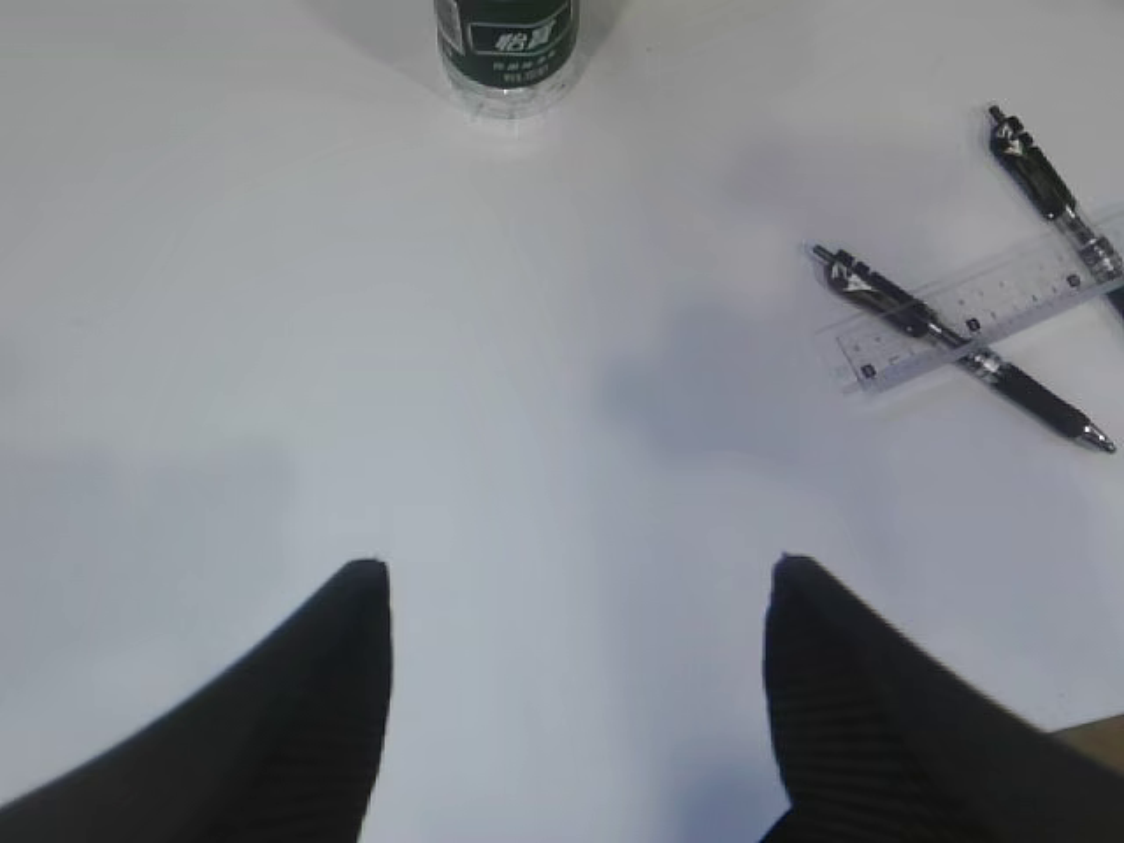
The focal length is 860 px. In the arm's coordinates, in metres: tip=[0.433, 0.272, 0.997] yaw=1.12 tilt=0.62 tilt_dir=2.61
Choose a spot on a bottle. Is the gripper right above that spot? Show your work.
Bottle: at (506, 44)
Where the gripper would land: (537, 615)
Gap right in the picture ≈ -0.016 m
Gap up in the picture ≈ 0.213 m
Picture right, in the arm's axes = (cos(yaw), sin(yaw)) = (cos(1.12), sin(1.12)) = (0.436, 0.900)
Picture up, in the arm's axes = (-sin(yaw), cos(yaw)) = (-0.900, 0.436)
Move = gap right × picture right + gap up × picture up = -0.016 × (0.436, 0.900) + 0.213 × (-0.900, 0.436) = (-0.199, 0.078) m
New position = tip + move = (0.433, 0.272) + (-0.199, 0.078) = (0.234, 0.350) m
Distance to move = √((-0.199)² + 0.078²) = 0.214 m
Lined up (within 0.02 m)? 0.214 ≥ 0.02, so no
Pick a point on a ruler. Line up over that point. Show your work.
Ruler: at (982, 308)
Where the gripper would land: (537, 615)
Gap right in the picture ≈ 0.190 m
Gap up in the picture ≈ 0.130 m
Picture right, in the arm's axes = (cos(yaw), sin(yaw)) = (cos(1.12), sin(1.12)) = (0.436, 0.900)
Picture up, in the arm's axes = (-sin(yaw), cos(yaw)) = (-0.900, 0.436)
Move = gap right × picture right + gap up × picture up = 0.190 × (0.436, 0.900) + 0.130 × (-0.900, 0.436) = (-0.034, 0.228) m
New position = tip + move = (0.433, 0.272) + (-0.034, 0.228) = (0.399, 0.500) m
Distance to move = √((-0.034)² + 0.228²) = 0.231 m
Lined up before the move (within 0.02 m)? 0.231 ≥ 0.02, so no
